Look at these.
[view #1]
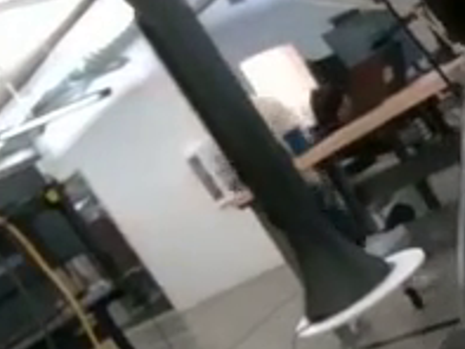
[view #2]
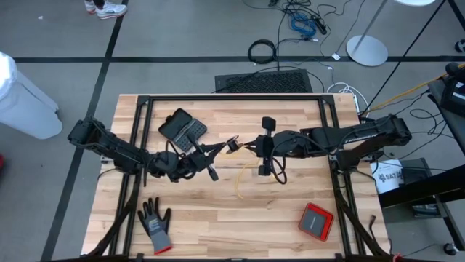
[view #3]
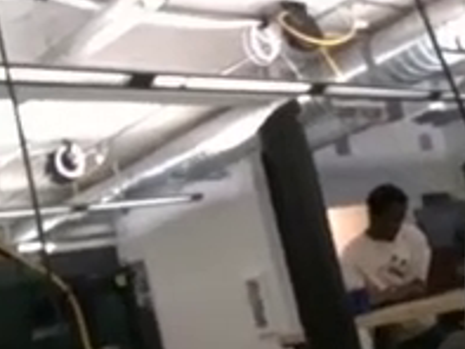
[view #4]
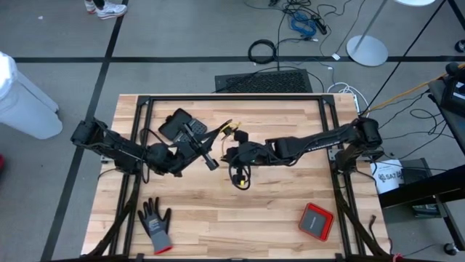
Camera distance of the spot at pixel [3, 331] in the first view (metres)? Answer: 2.55
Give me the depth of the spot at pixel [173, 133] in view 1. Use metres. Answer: 4.99
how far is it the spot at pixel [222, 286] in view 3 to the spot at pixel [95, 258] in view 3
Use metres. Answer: 2.59
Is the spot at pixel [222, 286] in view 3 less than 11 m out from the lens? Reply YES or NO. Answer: YES.
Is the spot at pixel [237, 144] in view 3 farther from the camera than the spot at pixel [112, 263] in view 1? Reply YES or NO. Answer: YES.
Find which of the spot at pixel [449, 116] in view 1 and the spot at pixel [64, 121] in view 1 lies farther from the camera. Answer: spot at pixel [64, 121] in view 1
